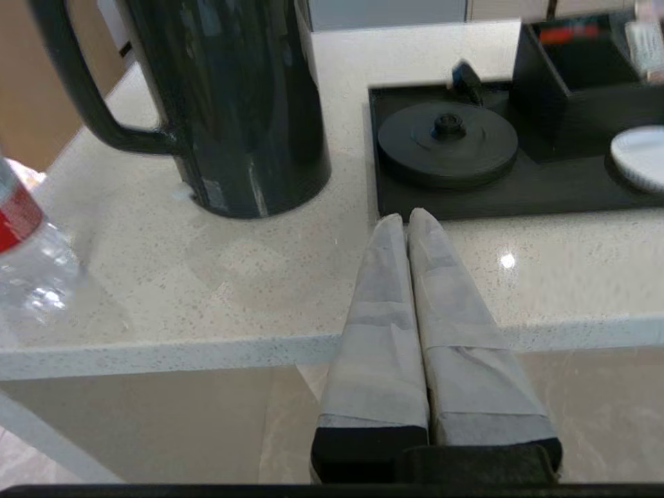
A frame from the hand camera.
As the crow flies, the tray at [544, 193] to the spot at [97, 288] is 39.5 cm.
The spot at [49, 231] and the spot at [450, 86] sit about 44.5 cm from each other.
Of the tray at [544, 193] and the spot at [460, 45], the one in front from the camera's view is the tray at [544, 193].
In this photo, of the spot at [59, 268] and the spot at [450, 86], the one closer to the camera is the spot at [59, 268].
